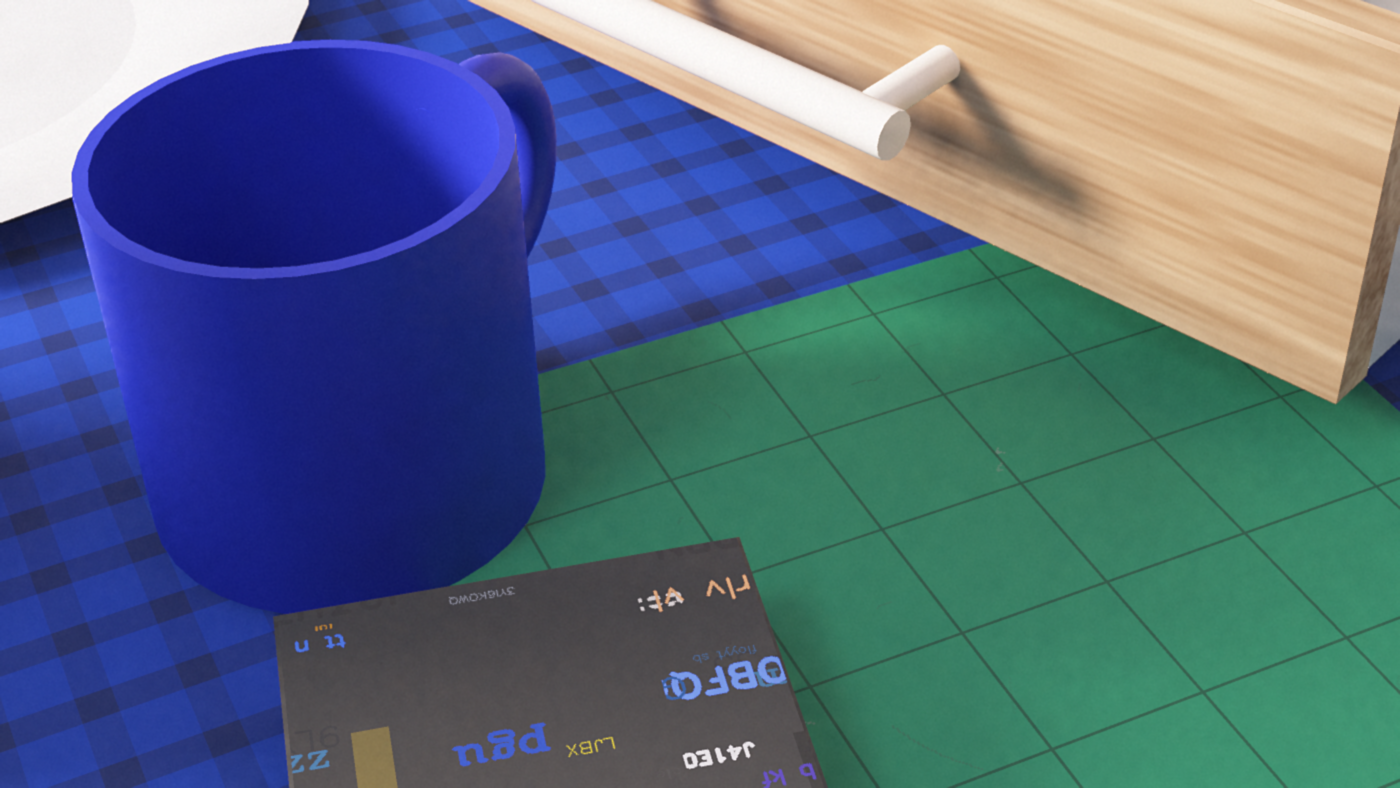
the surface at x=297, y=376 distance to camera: 37.5 cm.
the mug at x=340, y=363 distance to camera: 37.5 cm.
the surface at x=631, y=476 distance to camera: 44.2 cm.
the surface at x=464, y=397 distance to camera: 39.5 cm.
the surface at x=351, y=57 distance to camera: 42.3 cm.
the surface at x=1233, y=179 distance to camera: 41.5 cm.
